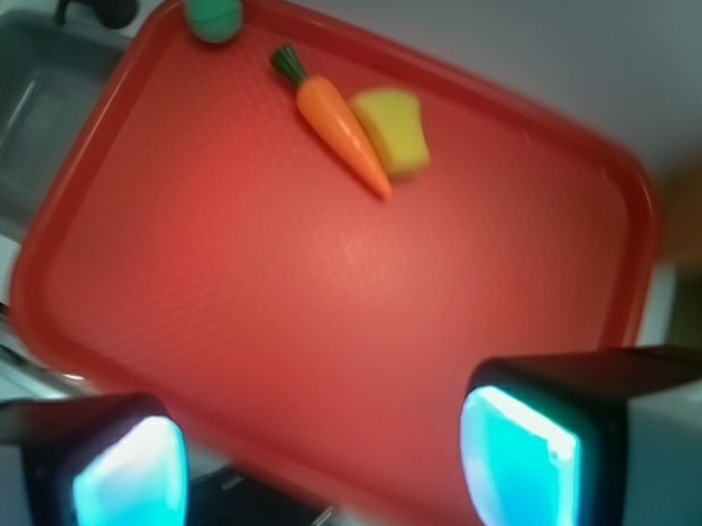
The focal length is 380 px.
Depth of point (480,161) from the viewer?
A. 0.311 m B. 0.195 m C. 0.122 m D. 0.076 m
A.
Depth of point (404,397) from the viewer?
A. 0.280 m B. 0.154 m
A.
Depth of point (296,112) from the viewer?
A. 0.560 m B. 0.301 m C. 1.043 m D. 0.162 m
B.
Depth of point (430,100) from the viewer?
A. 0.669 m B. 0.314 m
B.
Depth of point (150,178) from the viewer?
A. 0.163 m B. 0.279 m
B.
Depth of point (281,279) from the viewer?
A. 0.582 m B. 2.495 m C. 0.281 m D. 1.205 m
C.
